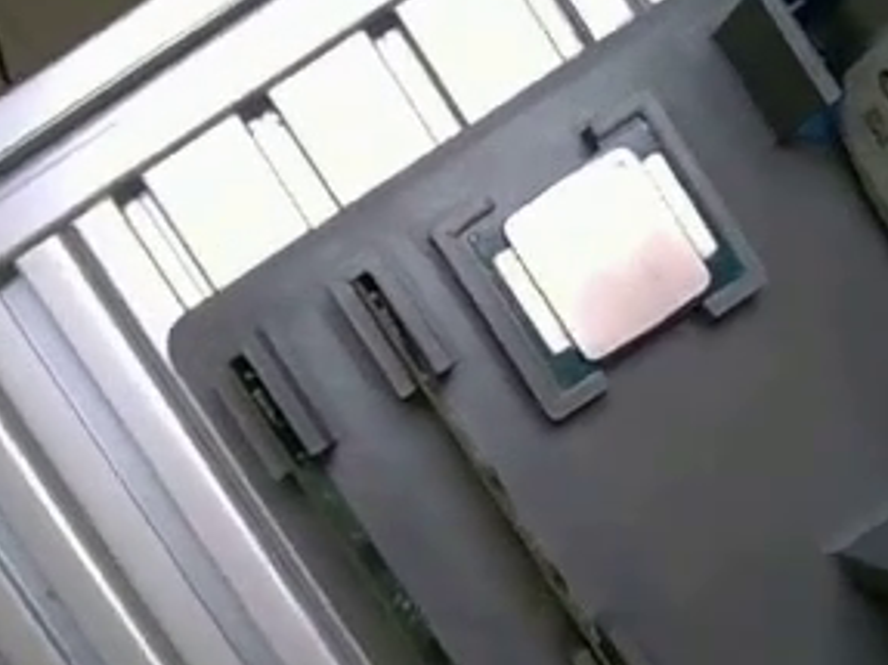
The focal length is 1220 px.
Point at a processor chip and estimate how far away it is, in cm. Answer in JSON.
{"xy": [607, 242], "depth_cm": 29.9}
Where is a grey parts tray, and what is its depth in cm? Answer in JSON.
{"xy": [573, 508], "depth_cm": 31.6}
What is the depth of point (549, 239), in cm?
29.9
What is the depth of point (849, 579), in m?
0.32
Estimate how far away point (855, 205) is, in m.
0.31
